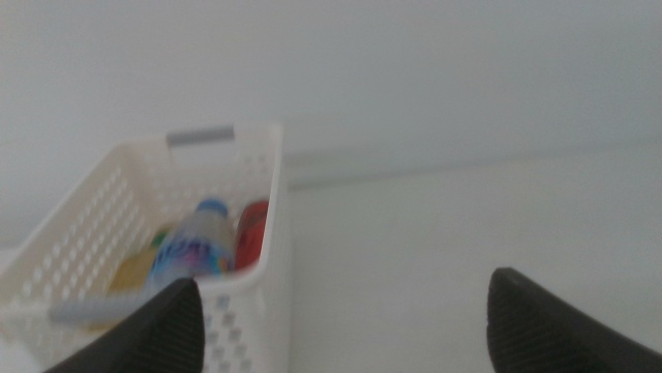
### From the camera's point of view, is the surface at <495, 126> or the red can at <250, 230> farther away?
The surface at <495, 126> is the more distant one.

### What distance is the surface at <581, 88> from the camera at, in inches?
Looks like 24.2 in.

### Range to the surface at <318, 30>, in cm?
It's about 55.1 cm away.

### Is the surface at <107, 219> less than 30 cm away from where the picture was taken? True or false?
false

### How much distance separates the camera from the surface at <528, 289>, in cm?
I'd estimate 10.3 cm.

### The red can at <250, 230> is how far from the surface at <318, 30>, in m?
About 0.256 m apart.

